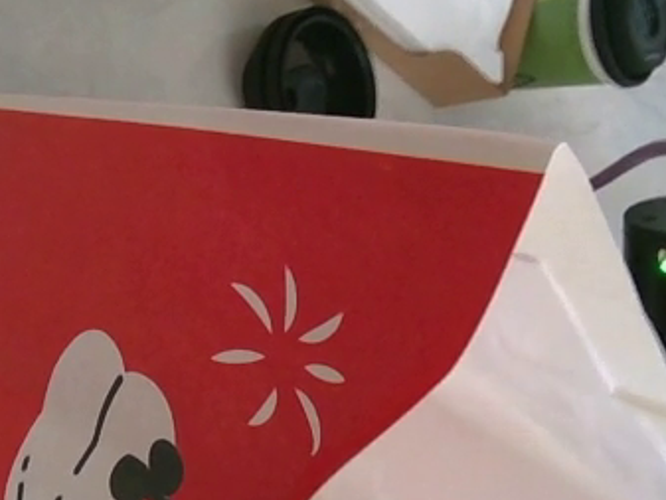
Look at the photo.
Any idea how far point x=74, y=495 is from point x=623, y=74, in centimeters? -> 48.7 centimeters
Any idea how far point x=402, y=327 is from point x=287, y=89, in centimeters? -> 35.6 centimeters
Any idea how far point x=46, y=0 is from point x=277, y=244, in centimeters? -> 30.1 centimeters
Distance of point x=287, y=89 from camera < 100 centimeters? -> yes
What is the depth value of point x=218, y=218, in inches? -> 4.8 inches
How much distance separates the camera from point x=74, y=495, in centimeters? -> 12.6 centimeters
